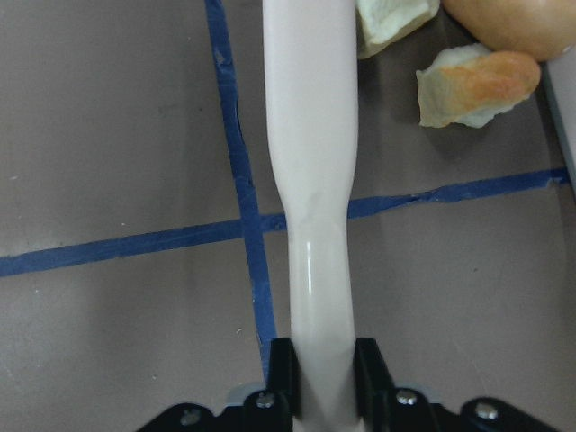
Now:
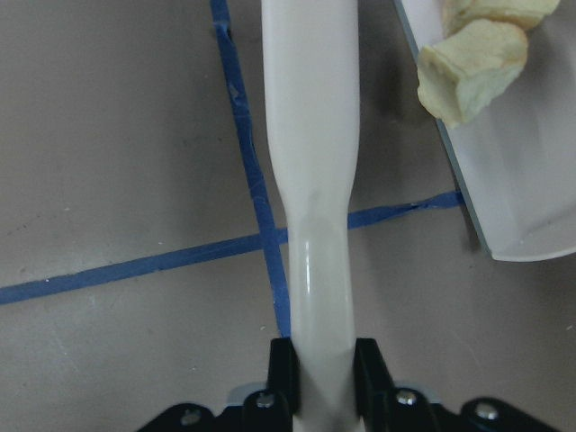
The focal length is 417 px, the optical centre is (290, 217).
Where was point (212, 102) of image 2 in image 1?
[195, 67]
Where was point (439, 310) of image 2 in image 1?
[439, 315]
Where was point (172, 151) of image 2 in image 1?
[144, 119]
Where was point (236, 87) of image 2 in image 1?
[222, 53]
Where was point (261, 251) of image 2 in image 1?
[242, 240]
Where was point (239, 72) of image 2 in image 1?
[227, 37]
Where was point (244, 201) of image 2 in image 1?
[225, 181]
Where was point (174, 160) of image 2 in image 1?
[146, 130]
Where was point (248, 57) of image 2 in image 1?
[238, 21]
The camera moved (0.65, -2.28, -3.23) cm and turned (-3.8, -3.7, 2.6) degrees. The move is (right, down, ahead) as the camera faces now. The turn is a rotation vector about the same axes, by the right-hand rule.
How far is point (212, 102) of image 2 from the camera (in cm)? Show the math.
In image 1: (195, 67)
Lens distortion: small
Corrected for the turn = (195, 67) rotated by (3.8, 3.7, -2.6) degrees = (213, 41)
Parallax in y = 41 - 102 = -61 px
Pixels from centre = 41 - 217 = -176 px
Depth = (focal length × move down - pixels from centre × move ahead) / parallax = (417 × (-2.28) - (-176) × (-3.23)) / (-61) = (-950.76 - 568.48) / (-61) = -1519.24 / (-61) = 24.9 cm
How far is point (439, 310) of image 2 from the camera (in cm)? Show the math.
In image 1: (439, 315)
Lens distortion: small
Corrected for the turn = (439, 315) rotated by (3.8, 3.7, -2.6) degrees = (472, 281)
Parallax in x = 472 - 439 = 33 px
Pixels from centre = 472 - 290 = 182 px
Depth = (focal length × move right - pixels from centre × move ahead) / parallax = (417 × 0.65 - 182 × (-3.23)) / 33 = (271.05 - (-587.86)) / 33 = 858.91 / 33 = 26.0 cm
